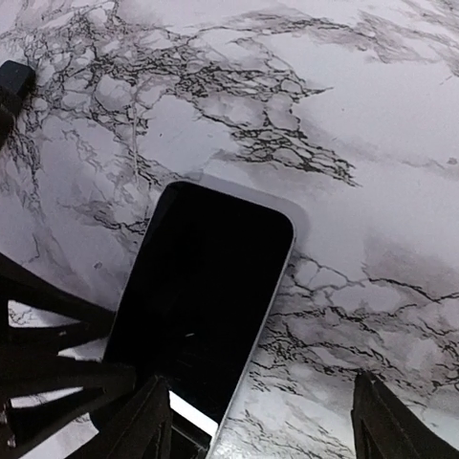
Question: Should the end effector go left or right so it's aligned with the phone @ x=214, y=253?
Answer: Left, I think.

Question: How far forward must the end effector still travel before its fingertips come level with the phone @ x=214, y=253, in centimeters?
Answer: Roughly 7.2 centimeters ahead of the tips.

